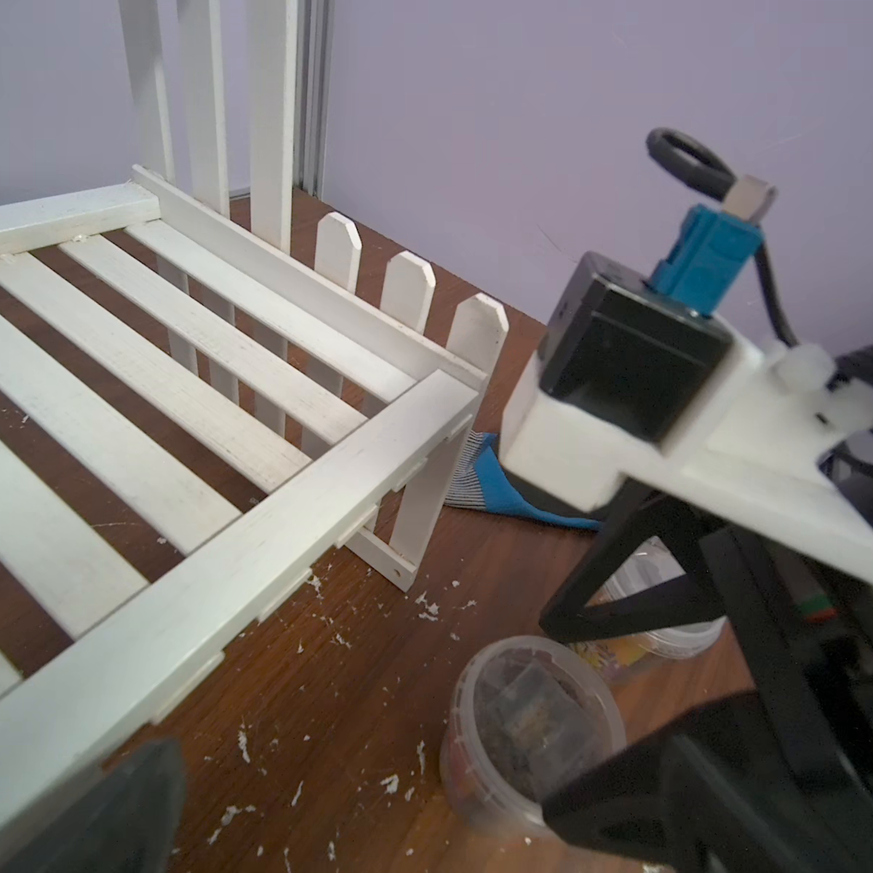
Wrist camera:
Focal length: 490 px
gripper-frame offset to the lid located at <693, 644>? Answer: right 0.141 metres, down 0.091 metres, forward 0.118 metres
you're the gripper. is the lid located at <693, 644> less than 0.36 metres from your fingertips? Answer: yes
